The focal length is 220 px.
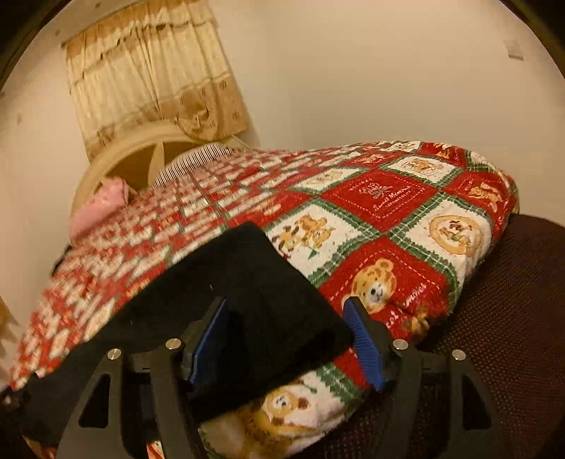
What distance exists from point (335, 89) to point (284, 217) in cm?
150.8

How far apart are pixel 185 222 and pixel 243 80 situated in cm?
180.8

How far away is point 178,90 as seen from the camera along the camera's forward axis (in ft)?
4.52

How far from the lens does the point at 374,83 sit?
3.118ft

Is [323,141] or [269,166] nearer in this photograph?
[269,166]

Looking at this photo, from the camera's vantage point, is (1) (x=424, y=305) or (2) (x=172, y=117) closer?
(1) (x=424, y=305)

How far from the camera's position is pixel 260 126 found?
5.965 feet

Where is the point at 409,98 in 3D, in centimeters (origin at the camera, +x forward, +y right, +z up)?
(82.8, 66.5, 77.6)

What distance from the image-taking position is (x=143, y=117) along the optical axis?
4.422 feet

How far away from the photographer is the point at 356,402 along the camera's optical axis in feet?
0.26

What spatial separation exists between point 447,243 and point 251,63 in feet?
7.31

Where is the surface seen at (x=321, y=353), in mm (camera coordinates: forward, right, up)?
(99, 19, -56)

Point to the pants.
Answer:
(247, 292)

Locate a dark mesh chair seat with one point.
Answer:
(511, 317)

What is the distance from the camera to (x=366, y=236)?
15.9 centimetres

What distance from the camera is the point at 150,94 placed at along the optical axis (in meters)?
1.28

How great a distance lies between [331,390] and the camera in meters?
0.09

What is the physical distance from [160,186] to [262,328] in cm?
152.1

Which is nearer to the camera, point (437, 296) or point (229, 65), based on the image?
point (437, 296)
